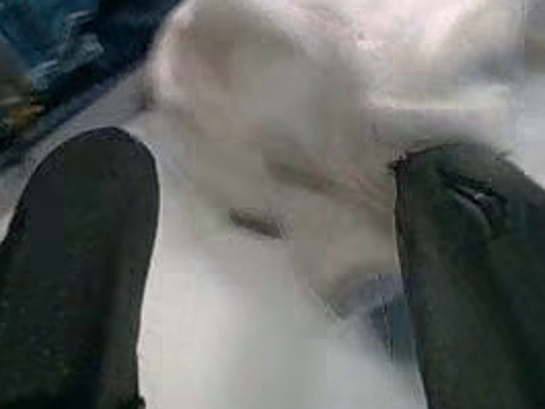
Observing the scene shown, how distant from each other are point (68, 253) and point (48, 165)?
21 millimetres

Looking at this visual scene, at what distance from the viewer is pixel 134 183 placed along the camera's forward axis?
0.285 ft

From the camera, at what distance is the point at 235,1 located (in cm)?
13.4

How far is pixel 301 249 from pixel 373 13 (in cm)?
4.3

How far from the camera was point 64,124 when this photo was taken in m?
0.22

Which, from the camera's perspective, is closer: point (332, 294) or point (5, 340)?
point (5, 340)

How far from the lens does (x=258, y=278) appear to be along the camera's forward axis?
16.7cm

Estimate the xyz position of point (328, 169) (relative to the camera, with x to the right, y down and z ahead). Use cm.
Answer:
(0.7, -0.5, 11.7)

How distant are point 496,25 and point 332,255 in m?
0.04

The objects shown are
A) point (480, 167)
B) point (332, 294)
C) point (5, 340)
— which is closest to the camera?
point (5, 340)

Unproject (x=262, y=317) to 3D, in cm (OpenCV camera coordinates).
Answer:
(-0.2, 2.2, 16.4)

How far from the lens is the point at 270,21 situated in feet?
0.40

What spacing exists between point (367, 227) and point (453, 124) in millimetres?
25

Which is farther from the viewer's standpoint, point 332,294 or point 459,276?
point 332,294

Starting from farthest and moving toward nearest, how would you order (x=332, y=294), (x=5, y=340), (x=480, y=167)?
(x=332, y=294) > (x=480, y=167) > (x=5, y=340)

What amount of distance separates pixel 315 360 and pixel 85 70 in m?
0.10

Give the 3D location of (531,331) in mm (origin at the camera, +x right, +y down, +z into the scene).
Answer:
(20, 10, 68)

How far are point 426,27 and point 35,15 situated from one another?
12.9 centimetres

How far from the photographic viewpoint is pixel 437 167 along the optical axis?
8.8 centimetres

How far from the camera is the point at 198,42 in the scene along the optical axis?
0.15 m

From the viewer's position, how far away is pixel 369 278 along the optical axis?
12.5 cm

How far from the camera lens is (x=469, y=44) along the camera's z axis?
10.4 centimetres
